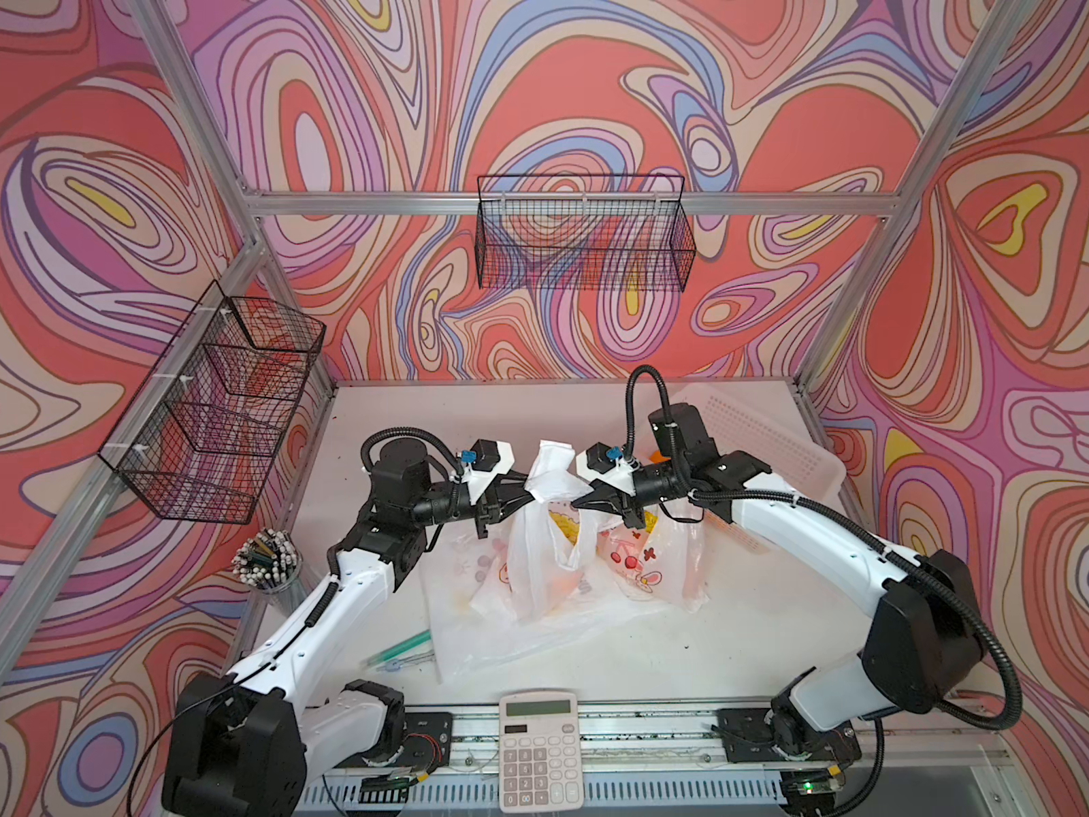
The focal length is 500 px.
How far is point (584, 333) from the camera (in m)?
1.168
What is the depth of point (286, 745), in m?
0.406
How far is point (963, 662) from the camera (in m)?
0.446
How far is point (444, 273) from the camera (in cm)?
104.2
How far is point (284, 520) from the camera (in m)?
1.042
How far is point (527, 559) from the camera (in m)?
0.760
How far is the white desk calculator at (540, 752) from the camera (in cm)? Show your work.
Endpoints: (499, 752), (581, 752)
True span ≈ 11.9 cm
Span in pixels = 581 - 499 = 82 px
Depth = focal length × true span / span in pixels = 500 × 11.9 / 82 = 72.6 cm
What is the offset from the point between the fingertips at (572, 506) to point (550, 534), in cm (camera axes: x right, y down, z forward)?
-3.3, 4.1, -0.8
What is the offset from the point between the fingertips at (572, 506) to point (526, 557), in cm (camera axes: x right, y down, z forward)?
-7.0, 7.9, -0.1
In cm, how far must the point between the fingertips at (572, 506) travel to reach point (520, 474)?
11.3
